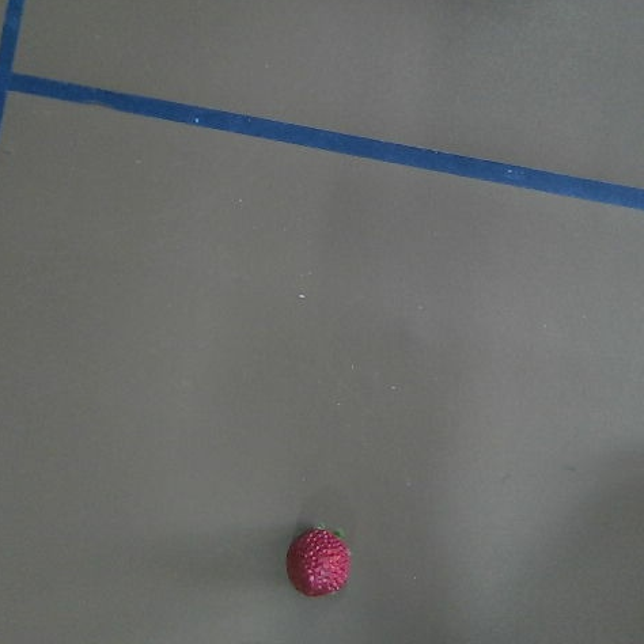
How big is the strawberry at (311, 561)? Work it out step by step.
Physical span ≈ 3.0 cm
Endpoints: (287, 561), (349, 561)
Span in the image = 349 − 287 = 62 px
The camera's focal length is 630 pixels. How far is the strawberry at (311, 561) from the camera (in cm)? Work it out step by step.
Distance = focal length × physical span ÷ span in the image = 630 × 3.0 ÷ 62 = 30.5 cm
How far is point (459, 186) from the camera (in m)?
0.316
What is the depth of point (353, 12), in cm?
31.9
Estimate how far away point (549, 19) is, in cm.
31.1
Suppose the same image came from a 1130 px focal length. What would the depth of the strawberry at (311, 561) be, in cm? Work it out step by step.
Distance = focal length × physical span ÷ span in the image = 1130 × 3.0 ÷ 62 = 54.7 cm
